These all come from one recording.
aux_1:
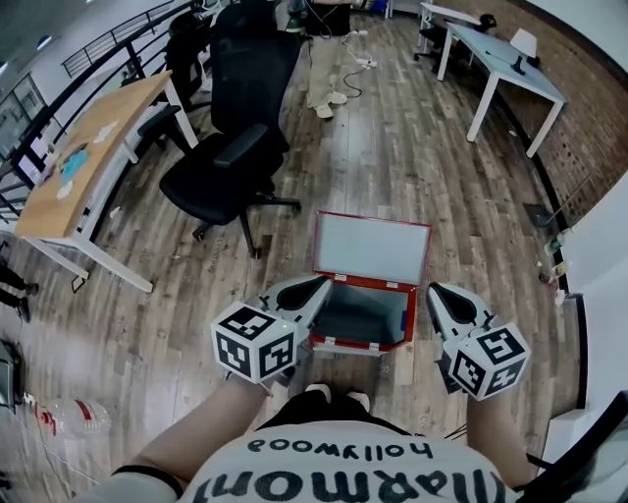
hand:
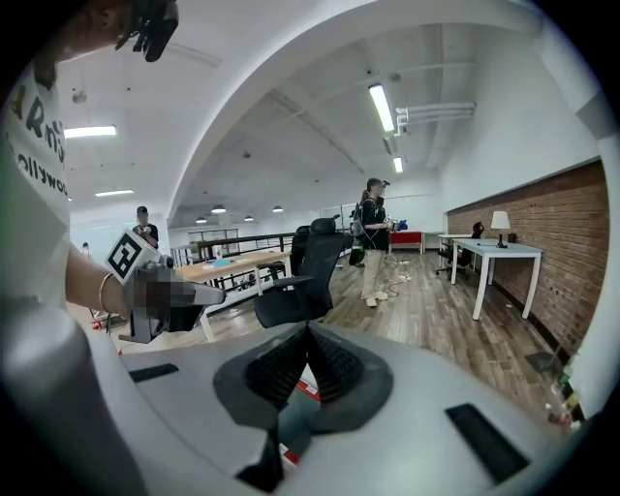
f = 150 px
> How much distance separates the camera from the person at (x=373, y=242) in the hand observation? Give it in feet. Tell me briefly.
5.6 ft, roughly.
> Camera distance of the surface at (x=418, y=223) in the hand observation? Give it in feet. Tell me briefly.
Looks like 15.1 ft.
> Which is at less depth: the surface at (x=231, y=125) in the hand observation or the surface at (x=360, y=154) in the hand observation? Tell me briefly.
Should be the surface at (x=231, y=125) in the hand observation.
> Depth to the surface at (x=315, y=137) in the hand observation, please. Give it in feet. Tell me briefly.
Estimated at 10.0 ft.
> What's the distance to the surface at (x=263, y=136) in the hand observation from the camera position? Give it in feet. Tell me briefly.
About 9.1 ft.
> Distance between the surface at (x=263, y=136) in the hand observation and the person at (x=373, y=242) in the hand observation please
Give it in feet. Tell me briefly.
That's roughly 10.9 ft.
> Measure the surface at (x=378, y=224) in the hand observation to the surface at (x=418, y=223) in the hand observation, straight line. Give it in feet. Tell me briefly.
The distance is about 14.5 ft.
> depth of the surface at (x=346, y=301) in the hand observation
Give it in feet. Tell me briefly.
That's 6.4 ft.
